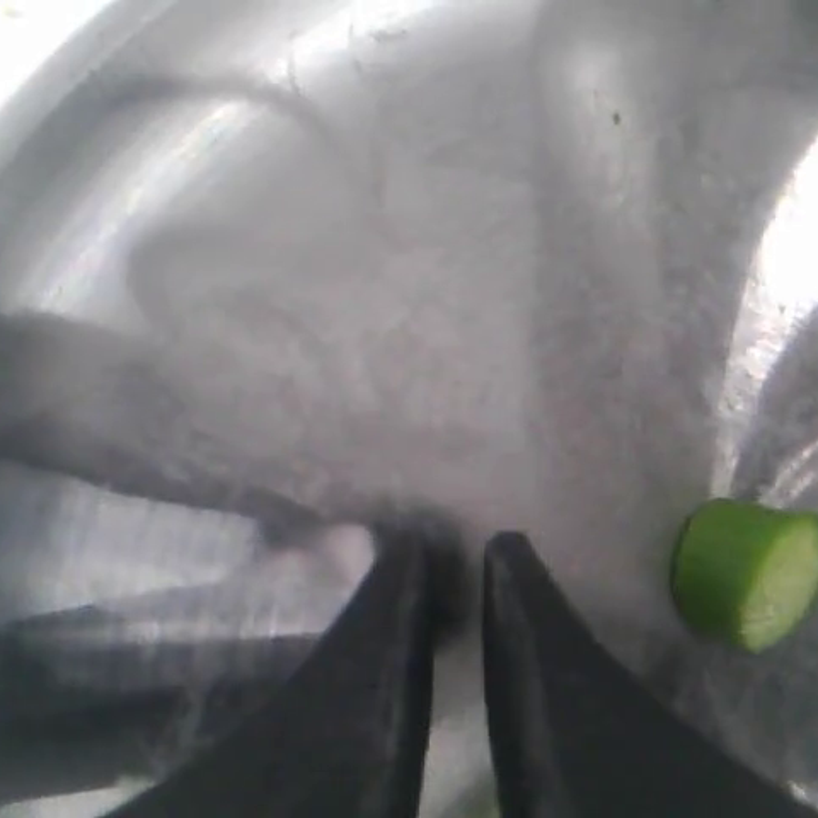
How far does the hand have to reach forward to get level with the vegetable at column 748, row 573?
=> ~1.0 cm
How big is the sideways gap from the hand to the vegetable at column 748, row 573, and which way?
=> 4.5 cm right
